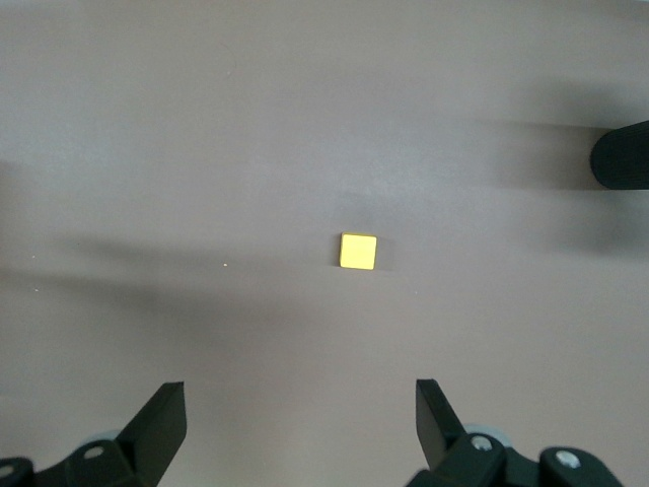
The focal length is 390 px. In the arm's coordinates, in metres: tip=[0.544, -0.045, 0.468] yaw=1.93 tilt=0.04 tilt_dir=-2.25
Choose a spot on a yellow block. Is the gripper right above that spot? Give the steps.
Yellow block: pixel (357, 248)
Where the gripper would land: (323, 258)
Gap right in the picture ≈ 0.050 m
Gap up in the picture ≈ 0.021 m
Picture right, in the arm's axes = (cos(yaw), sin(yaw)) = (cos(1.93), sin(1.93)) = (-0.352, 0.936)
Picture up, in the arm's axes = (-sin(yaw), cos(yaw)) = (-0.936, -0.352)
Move = gap right × picture right + gap up × picture up = 0.050 × (-0.352, 0.936) + 0.021 × (-0.936, -0.352) = (-0.037, 0.039) m
Goal = tip + move = (0.544, -0.045) + (-0.037, 0.039) = (0.507, -0.006) m
Distance to move = √((-0.037)² + 0.039²) = 0.054 m
Lined up (within 0.02 m)? 0.054 ≥ 0.02, so no
